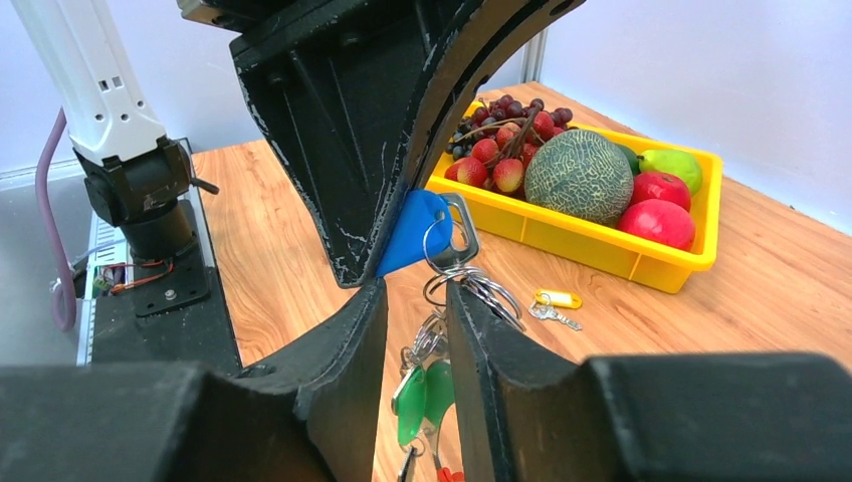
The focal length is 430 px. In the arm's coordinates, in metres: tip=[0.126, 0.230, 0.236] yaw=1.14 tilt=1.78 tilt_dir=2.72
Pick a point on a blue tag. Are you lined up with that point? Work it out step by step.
Blue tag: at (424, 206)
Spot straight below the gripper: (404, 290)
Offset right in the image ≈ 0.006 m
Offset up in the image ≈ 0.008 m
Image right, in the arm's axes = (cos(yaw), sin(yaw)) = (cos(1.14), sin(1.14)) = (0.418, 0.909)
Image up, in the arm's axes = (-sin(yaw), cos(yaw)) = (-0.909, 0.418)
Move = offset right × image right + offset up × image up = 0.006 × (0.418, 0.909) + 0.008 × (-0.909, 0.418) = (-0.005, 0.009) m
Goal = tip + move = (0.126, 0.230) + (-0.005, 0.009) = (0.121, 0.239) m
Distance to move = √((-0.005)² + 0.009²) = 0.010 m
Lined up (within 0.02 m)? 0.010 < 0.02, so yes
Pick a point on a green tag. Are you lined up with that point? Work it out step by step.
Green tag: at (415, 404)
Spot straight below the gripper: (404, 290)
Offset right in the image ≈ 0.004 m
Offset up in the image ≈ -0.010 m
Image right, in the arm's axes = (cos(yaw), sin(yaw)) = (cos(1.14), sin(1.14)) = (0.418, 0.909)
Image up, in the arm's axes = (-sin(yaw), cos(yaw)) = (-0.909, 0.418)
Move = offset right × image right + offset up × image up = 0.004 × (0.418, 0.909) + (-0.010) × (-0.909, 0.418) = (0.011, -0.001) m
Goal = tip + move = (0.126, 0.230) + (0.011, -0.001) = (0.137, 0.229) m
Distance to move = √(0.011² + (-0.001)²) = 0.011 m
Lined up (within 0.02 m)? 0.011 < 0.02, so yes
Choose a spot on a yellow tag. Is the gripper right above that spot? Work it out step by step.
Yellow tag: at (549, 296)
Spot straight below the gripper: (404, 290)
Offset right in the image ≈ 0.137 m
Offset up in the image ≈ 0.207 m
Image right, in the arm's axes = (cos(yaw), sin(yaw)) = (cos(1.14), sin(1.14)) = (0.418, 0.909)
Image up, in the arm's axes = (-sin(yaw), cos(yaw)) = (-0.909, 0.418)
Move = offset right × image right + offset up × image up = 0.137 × (0.418, 0.909) + 0.207 × (-0.909, 0.418) = (-0.131, 0.211) m
Goal = tip + move = (0.126, 0.230) + (-0.131, 0.211) = (-0.005, 0.441) m
Distance to move = √((-0.131)² + 0.211²) = 0.248 m
Lined up (within 0.02 m)? 0.248 ≥ 0.02, so no
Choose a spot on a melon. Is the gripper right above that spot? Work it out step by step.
Melon: at (578, 181)
Spot straight below the gripper: (404, 290)
Offset right in the image ≈ 0.168 m
Offset up in the image ≈ 0.288 m
Image right, in the arm's axes = (cos(yaw), sin(yaw)) = (cos(1.14), sin(1.14)) = (0.418, 0.909)
Image up, in the arm's axes = (-sin(yaw), cos(yaw)) = (-0.909, 0.418)
Move = offset right × image right + offset up × image up = 0.168 × (0.418, 0.909) + 0.288 × (-0.909, 0.418) = (-0.192, 0.273) m
Goal = tip + move = (0.126, 0.230) + (-0.192, 0.273) = (-0.066, 0.503) m
Distance to move = √((-0.192)² + 0.273²) = 0.334 m
Lined up (within 0.02 m)? 0.334 ≥ 0.02, so no
